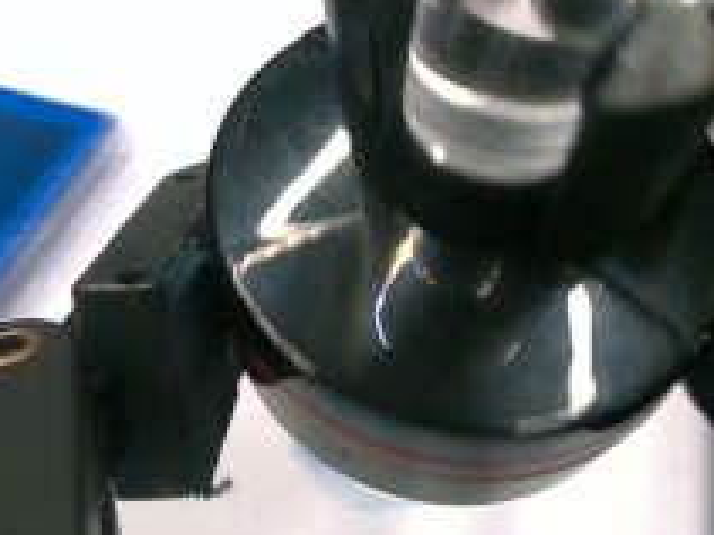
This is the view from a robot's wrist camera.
> Find the depth of the spot at pixel (45,269). Answer in millimetres. No need to be exact. Just the number.
207
> Which is farther away in this picture, the spot at pixel (451,296) or the spot at pixel (55,52)?
spot at pixel (55,52)
> what is distance of the spot at pixel (174,265) to the camera
Answer in millimetres. No need to be exact. Just the number.
81
> Is the spot at pixel (8,59) less than 600 millimetres out from the lens? Return a boolean.
true
> Tell me how far into the scene the spot at pixel (516,509) sits, measured from the camera. Answer in millimetres. No need to be exact. Just the number.
176
> Find the distance between the spot at pixel (86,319) and the camera. Answer in millimetres. No need to be exact. Just the number.
76
> what is distance between the spot at pixel (55,52) and the spot at pixel (86,319)
Answer in millimetres. No need to be exact. Just the number.
219
> Could you tell me how far apart the spot at pixel (516,509) and the spot at pixel (8,59) really are? Answer in millimetres. No need to be exact. Just the number.
222
